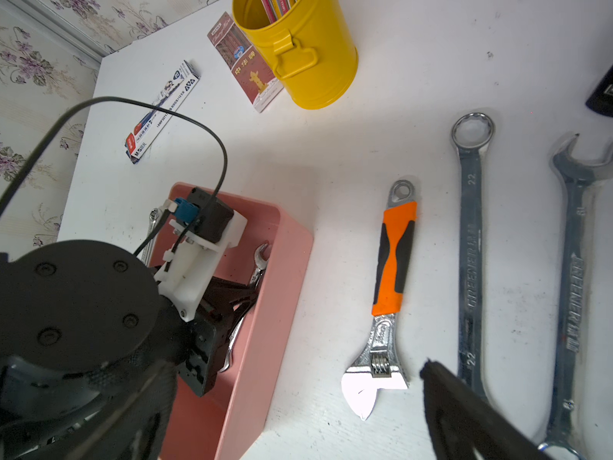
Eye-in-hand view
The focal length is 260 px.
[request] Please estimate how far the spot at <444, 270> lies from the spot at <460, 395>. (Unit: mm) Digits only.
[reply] 173
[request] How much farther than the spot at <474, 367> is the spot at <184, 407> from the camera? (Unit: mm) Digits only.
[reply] 74
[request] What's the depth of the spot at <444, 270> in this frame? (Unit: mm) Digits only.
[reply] 233
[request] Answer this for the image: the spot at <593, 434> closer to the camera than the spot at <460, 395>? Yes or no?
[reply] no
